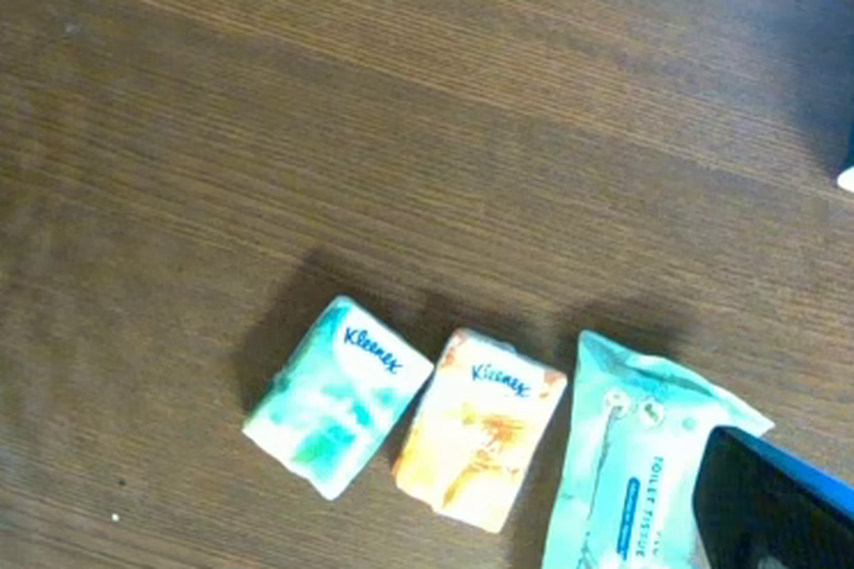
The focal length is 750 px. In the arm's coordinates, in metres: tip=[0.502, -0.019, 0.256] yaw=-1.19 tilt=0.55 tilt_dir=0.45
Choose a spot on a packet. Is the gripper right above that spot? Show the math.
Packet: pixel (350, 379)
Going straight down, the gripper lands at: (355, 337)
Error right in the image: about -0.002 m
Error up in the image: about -0.018 m
Image right, in the arm's axes = (cos(yaw), sin(yaw)) = (cos(-1.19), sin(-1.19)) = (0.372, -0.928)
Image up, in the arm's axes = (-sin(yaw), cos(yaw)) = (0.928, 0.372)
Move = error right * image right + error up * image up = -0.002 * (0.372, -0.928) + (-0.018) * (0.928, 0.372) = (-0.017, -0.005) m
New position = tip + move = (0.502, -0.019) + (-0.017, -0.005) = (0.485, -0.024) m
Length of the move = sqrt((-0.017)^2 + (-0.005)^2) = 0.018 m
Lined up (within 0.02 m)? 0.018 < 0.02, so yes
